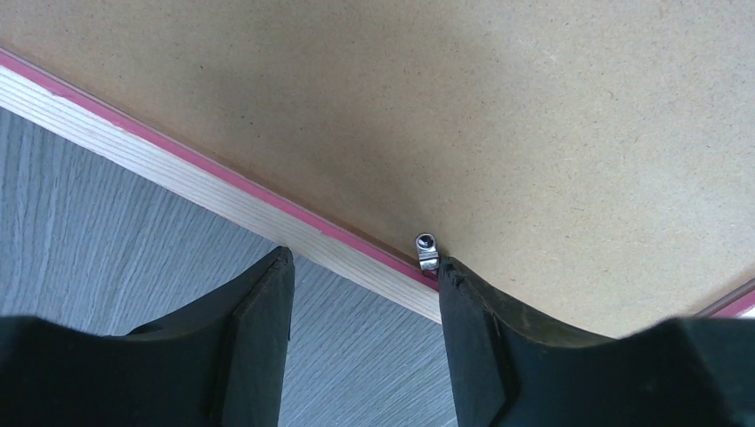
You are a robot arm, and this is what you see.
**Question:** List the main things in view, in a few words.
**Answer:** brown board, pale and pink frame, small metal piece, black gripper fingers, grey surface

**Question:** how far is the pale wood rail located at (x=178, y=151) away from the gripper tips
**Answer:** 77 millimetres.

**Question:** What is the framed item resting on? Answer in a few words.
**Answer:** a grey wood-grain surface

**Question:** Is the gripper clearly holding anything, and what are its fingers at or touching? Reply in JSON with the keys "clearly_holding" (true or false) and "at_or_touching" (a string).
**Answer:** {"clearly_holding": false, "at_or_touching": "edge of the framed board"}

